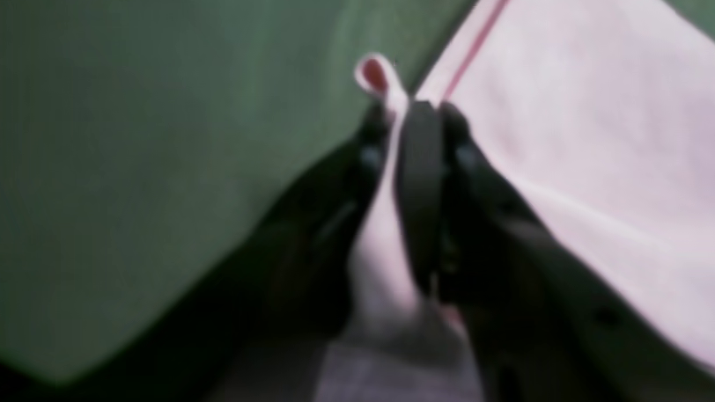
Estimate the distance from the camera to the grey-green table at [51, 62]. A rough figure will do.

About 14 centimetres.

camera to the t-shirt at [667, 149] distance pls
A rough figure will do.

About 14 centimetres.

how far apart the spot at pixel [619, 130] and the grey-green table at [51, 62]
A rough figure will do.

About 17 centimetres.

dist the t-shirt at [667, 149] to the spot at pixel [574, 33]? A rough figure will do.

About 5 centimetres.

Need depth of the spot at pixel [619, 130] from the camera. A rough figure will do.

About 14 centimetres.

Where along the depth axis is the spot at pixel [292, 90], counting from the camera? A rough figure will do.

About 14 centimetres.

